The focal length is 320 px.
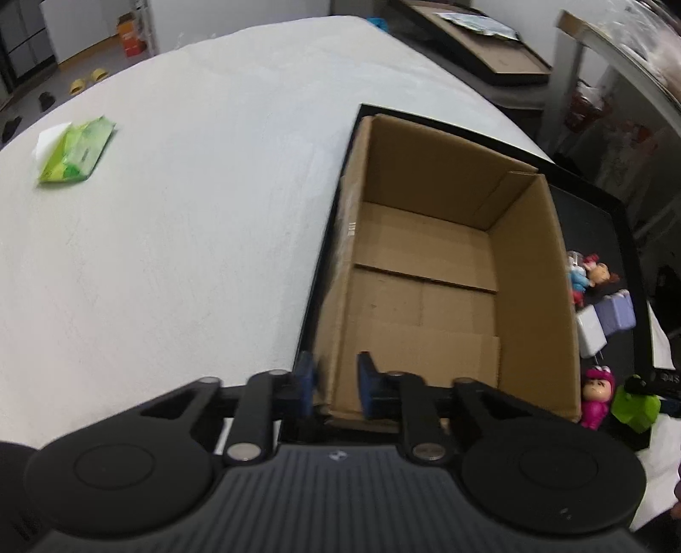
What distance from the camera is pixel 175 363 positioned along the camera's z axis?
204mm

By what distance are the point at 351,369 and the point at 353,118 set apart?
28.6 centimetres

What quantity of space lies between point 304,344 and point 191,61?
510 mm

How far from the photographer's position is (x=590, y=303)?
0.26m

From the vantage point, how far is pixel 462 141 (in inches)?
7.86

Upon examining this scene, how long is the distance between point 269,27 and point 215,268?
1.804 feet

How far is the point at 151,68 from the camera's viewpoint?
390mm

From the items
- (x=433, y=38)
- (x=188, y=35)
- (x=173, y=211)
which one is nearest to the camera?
(x=173, y=211)

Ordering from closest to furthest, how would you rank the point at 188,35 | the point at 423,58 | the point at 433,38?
1. the point at 423,58
2. the point at 433,38
3. the point at 188,35

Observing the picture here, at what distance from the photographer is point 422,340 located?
0.22 m

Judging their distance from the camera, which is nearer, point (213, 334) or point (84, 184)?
point (213, 334)

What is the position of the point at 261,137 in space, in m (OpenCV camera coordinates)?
(-0.082, -0.159, 0.312)

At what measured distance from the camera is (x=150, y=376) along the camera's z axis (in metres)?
0.20

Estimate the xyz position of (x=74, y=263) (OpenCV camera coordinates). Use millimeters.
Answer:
(-255, -20, 229)

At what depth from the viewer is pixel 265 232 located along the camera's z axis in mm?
258

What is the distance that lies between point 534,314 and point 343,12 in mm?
1630

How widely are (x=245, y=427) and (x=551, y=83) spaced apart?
2.050 ft

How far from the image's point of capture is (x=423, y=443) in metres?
0.06

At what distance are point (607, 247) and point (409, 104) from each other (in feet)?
1.08

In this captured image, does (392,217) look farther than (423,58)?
No

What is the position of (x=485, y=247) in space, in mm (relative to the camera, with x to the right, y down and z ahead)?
(136, -33, 265)

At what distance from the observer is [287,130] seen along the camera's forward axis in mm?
321

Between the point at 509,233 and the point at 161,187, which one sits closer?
the point at 509,233
